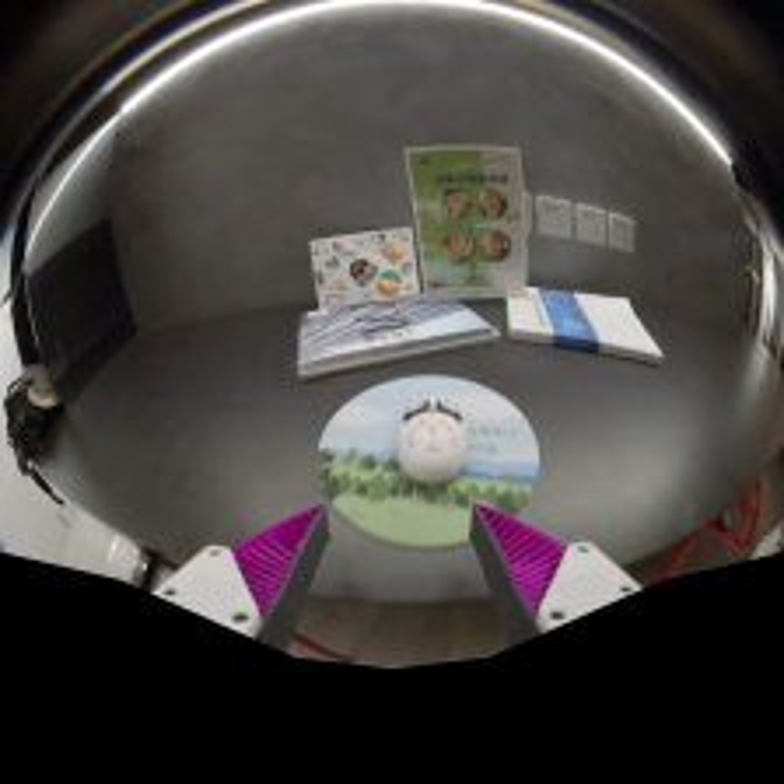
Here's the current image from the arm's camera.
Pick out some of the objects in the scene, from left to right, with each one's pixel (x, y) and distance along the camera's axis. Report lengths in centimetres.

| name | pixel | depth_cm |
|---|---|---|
| round landscape placemat | [358, 474] | 27.3 |
| white illustrated card | [358, 267] | 59.3 |
| striped book | [425, 323] | 49.6 |
| white round figurine | [432, 446] | 25.3 |
| green menu sign | [470, 225] | 49.8 |
| white wall socket | [554, 215] | 51.6 |
| white book | [579, 320] | 46.1 |
| white wall socket | [593, 225] | 51.1 |
| white wall socket | [621, 229] | 49.5 |

